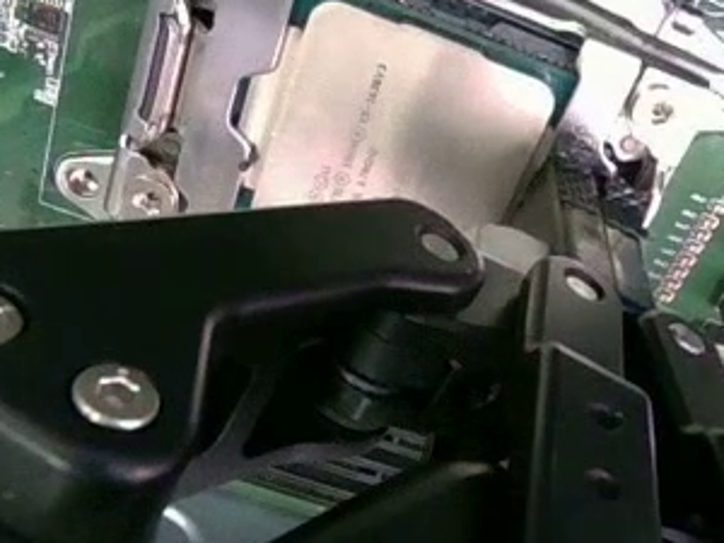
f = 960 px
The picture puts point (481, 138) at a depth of 146 millimetres.
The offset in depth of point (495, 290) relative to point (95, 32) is -38 millimetres.
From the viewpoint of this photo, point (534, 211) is 146 millimetres away.
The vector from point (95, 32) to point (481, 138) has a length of 62 millimetres.
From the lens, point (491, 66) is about 140 millimetres away.
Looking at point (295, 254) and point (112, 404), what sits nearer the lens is point (112, 404).
